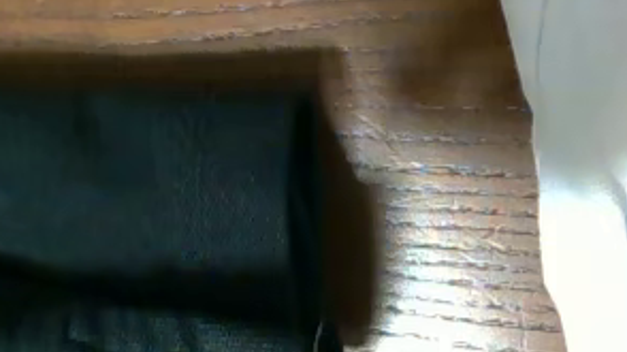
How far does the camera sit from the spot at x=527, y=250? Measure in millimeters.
Roughly 136 millimeters from the viewpoint.

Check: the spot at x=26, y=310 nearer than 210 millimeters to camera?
Yes

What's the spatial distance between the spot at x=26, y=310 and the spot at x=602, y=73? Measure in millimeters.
My estimate is 129 millimeters.

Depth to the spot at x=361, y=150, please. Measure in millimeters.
Roughly 139 millimeters from the viewpoint.

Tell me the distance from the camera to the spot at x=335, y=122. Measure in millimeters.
Estimated at 138 millimeters.

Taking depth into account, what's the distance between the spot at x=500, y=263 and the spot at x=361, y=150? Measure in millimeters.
Approximately 34 millimeters.

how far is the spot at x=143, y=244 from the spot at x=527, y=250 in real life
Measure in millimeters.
roughly 78 millimeters

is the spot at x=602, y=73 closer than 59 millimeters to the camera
No

